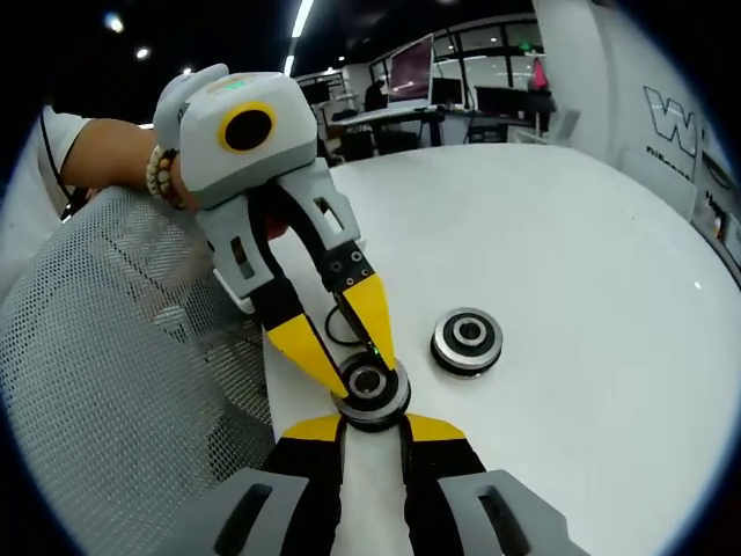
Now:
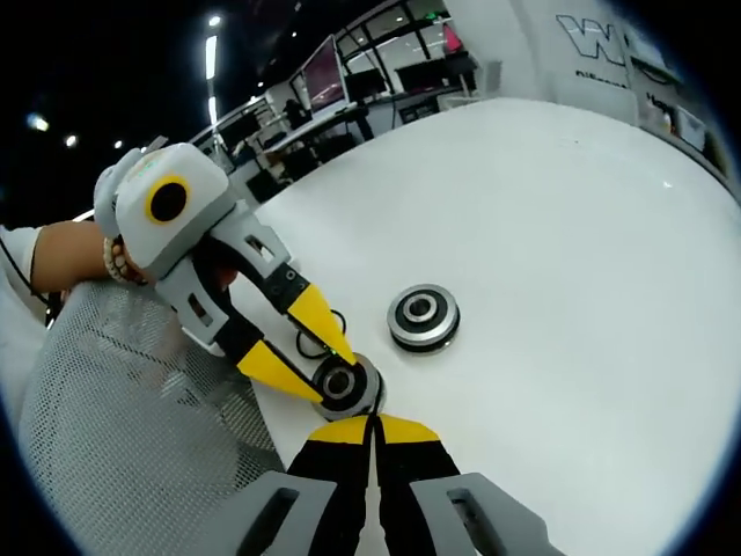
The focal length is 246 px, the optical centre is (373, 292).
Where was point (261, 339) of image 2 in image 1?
[303, 313]
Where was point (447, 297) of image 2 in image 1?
[496, 329]
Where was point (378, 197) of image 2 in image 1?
[440, 206]
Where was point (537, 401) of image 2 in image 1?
[545, 451]
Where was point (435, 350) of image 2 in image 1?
[470, 376]
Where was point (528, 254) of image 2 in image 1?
[571, 311]
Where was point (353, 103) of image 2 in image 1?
[434, 106]
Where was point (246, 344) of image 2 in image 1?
[284, 312]
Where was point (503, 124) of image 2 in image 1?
[570, 176]
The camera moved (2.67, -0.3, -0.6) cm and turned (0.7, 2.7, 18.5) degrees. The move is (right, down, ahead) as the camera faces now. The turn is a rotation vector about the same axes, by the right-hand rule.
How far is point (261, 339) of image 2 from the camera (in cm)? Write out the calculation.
Match in image 1: (303, 313)
Lens distortion: too large to triangulate
Depth by eye ≈ 11.6 cm
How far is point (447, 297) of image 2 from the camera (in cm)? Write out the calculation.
Match in image 1: (496, 329)
Lens distortion: too large to triangulate
Depth by eye ≈ 13.8 cm
